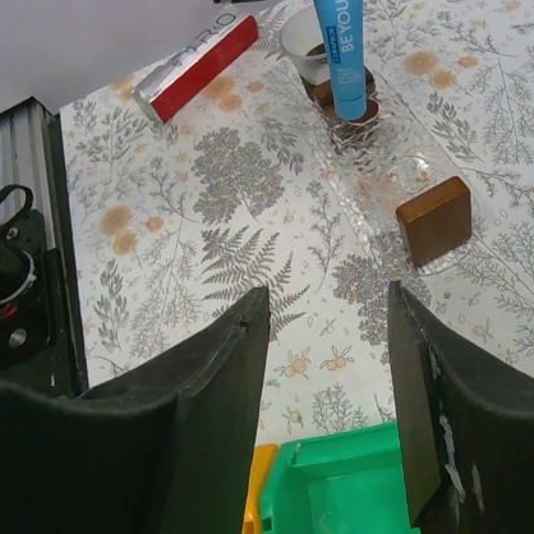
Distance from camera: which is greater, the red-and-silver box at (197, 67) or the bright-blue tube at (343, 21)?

red-and-silver box

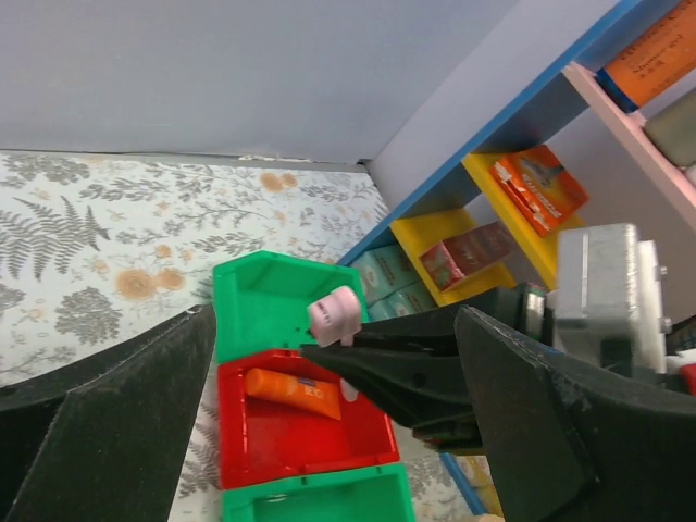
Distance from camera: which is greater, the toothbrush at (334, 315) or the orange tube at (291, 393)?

orange tube

